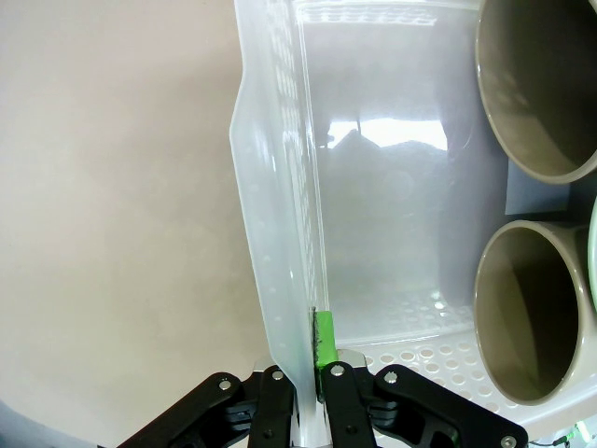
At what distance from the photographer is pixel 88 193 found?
0.167 metres

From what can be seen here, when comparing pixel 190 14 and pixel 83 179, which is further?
pixel 83 179

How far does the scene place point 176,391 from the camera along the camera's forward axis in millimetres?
217

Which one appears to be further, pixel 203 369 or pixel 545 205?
pixel 203 369

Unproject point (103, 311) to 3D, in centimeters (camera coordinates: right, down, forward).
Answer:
(-13.0, 5.5, 19.6)

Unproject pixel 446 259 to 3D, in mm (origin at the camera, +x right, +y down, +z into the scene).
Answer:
(80, 16, 171)

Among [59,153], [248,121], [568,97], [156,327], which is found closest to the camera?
[248,121]

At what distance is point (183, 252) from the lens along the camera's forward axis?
0.177m

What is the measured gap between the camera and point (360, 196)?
0.529 ft

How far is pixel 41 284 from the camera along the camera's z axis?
193 millimetres

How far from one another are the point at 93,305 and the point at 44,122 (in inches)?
4.83

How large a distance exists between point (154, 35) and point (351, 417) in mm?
177

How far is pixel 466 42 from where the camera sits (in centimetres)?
13.1

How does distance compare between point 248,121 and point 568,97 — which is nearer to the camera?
point 248,121

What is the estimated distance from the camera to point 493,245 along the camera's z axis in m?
0.158

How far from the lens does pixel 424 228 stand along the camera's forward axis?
0.541 ft

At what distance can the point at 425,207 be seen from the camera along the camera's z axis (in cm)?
16.1

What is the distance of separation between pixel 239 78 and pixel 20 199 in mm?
168

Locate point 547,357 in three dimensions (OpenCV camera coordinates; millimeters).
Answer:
(127, 66, 130)

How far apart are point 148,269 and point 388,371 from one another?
0.474 ft

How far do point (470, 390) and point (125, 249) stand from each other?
21.1 cm

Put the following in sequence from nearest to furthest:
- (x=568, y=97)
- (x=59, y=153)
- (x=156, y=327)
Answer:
1. (x=568, y=97)
2. (x=59, y=153)
3. (x=156, y=327)

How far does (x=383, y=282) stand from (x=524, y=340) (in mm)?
87
